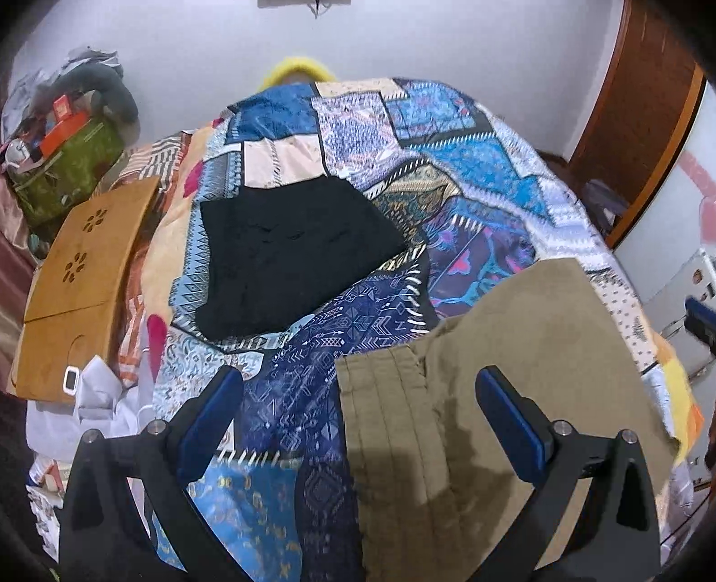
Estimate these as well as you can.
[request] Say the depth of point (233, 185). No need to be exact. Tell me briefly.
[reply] I'd estimate 41 centimetres.
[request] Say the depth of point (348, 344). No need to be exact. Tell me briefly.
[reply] I'd estimate 24 centimetres.
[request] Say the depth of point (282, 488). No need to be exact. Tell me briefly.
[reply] I'd estimate 18 centimetres.
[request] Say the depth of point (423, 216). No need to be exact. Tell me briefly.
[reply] I'd estimate 34 centimetres.
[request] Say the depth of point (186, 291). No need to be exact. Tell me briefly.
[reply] I'd estimate 29 centimetres.
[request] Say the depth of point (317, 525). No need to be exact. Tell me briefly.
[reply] I'd estimate 13 centimetres.
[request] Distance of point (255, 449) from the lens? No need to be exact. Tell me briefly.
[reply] Around 20 centimetres.
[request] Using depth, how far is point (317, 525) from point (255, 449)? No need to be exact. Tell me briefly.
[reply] ~10 centimetres
